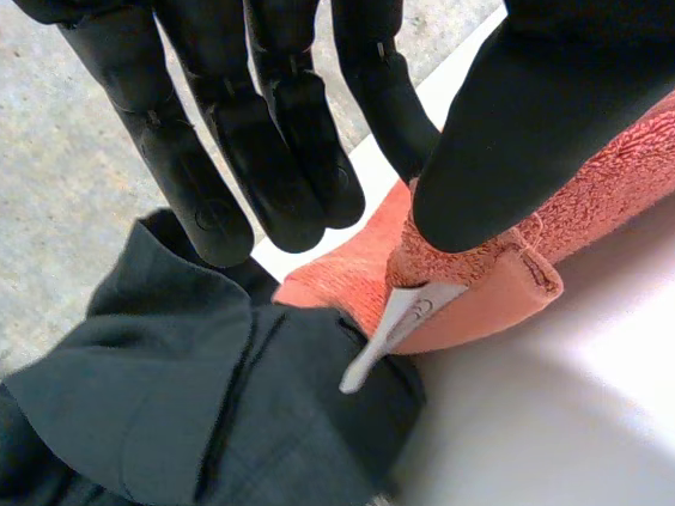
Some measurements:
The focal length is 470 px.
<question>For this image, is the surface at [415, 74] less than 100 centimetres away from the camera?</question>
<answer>Yes</answer>
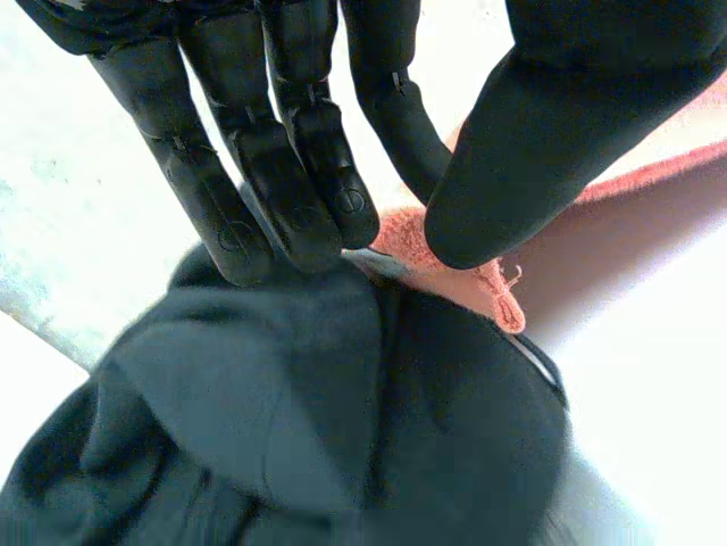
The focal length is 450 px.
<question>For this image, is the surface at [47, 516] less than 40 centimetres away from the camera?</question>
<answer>Yes</answer>
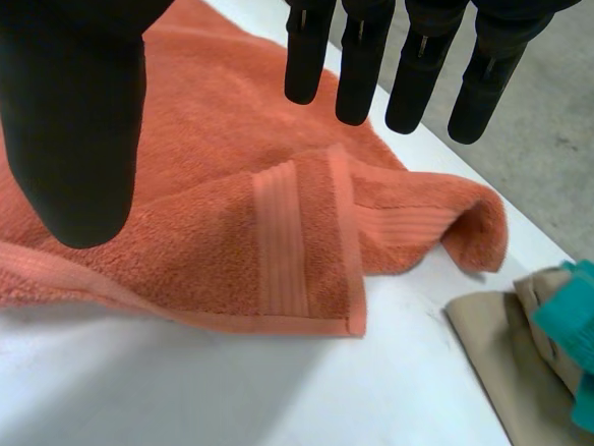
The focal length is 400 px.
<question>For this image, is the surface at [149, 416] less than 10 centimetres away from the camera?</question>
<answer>No</answer>
